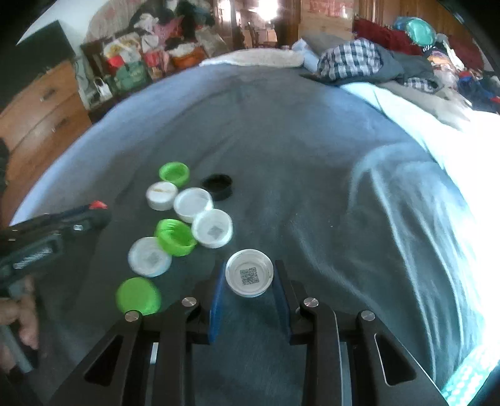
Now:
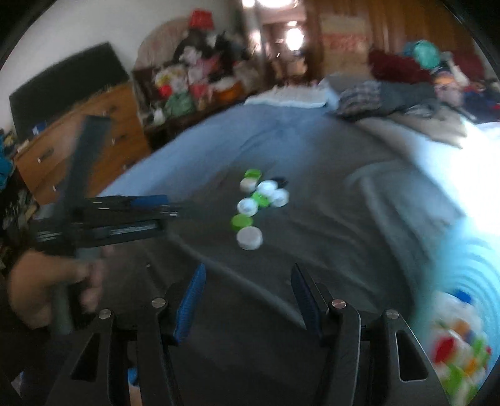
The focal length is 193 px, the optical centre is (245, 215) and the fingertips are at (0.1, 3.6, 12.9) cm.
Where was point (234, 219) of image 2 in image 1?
[122, 291]
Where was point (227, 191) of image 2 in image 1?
[127, 212]
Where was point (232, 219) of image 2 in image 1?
[119, 289]
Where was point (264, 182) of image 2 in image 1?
[188, 193]
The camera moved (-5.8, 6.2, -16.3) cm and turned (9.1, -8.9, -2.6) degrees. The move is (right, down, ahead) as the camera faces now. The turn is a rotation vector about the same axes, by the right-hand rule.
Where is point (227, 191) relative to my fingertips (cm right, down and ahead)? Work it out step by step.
In image 1: (127, 212)
Lens distortion: too large to triangulate
Estimated depth ≈ 34.5 cm
Right of the camera = (x - centre x) × depth / focal length = (227 - 245) × 34.5 / 193 = -3.2 cm
Down from the camera = (y - centre y) × depth / focal length = (191 - 215) × 34.5 / 193 = -4.3 cm
Offset = (right, down, depth) - fingertips = (-3.2, -4.3, 34.5) - (0.1, 3.6, 12.9) = (-3.3, -7.9, 21.6) cm
Would closing now pinch that exact spot? no
